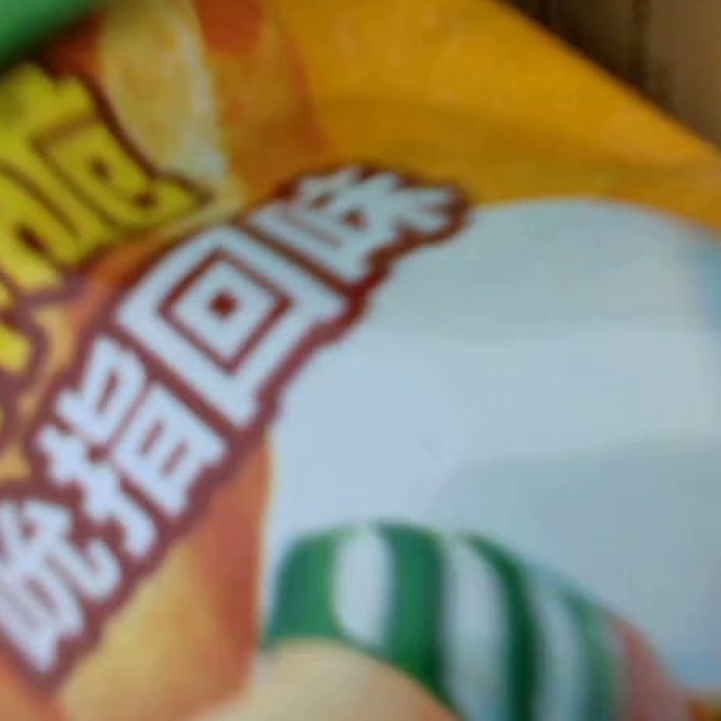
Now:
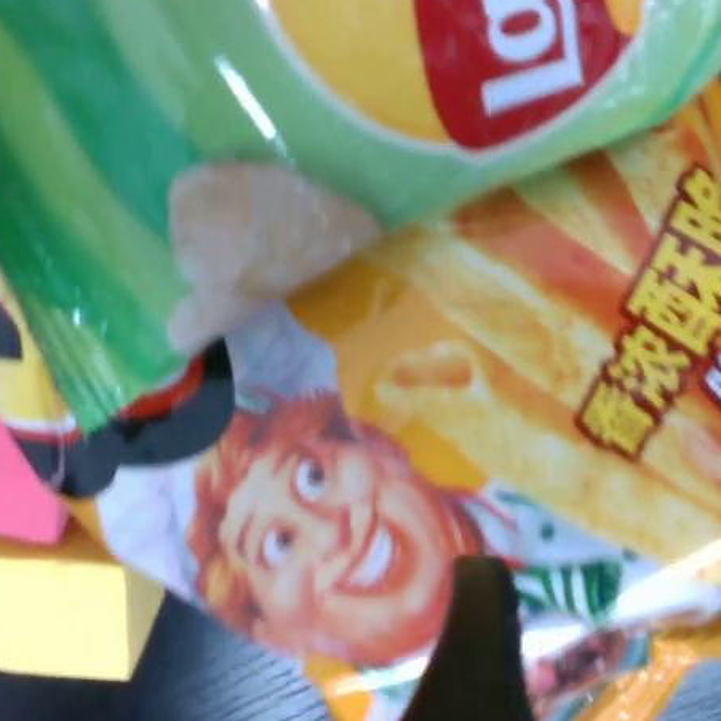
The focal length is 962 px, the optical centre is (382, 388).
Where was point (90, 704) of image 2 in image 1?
out of view
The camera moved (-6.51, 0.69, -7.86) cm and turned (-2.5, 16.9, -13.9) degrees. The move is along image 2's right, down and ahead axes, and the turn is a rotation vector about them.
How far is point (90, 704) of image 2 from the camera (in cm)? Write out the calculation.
Same point in image 1: out of view, so can't triangulate
Estimated depth ≈ 28.9 cm
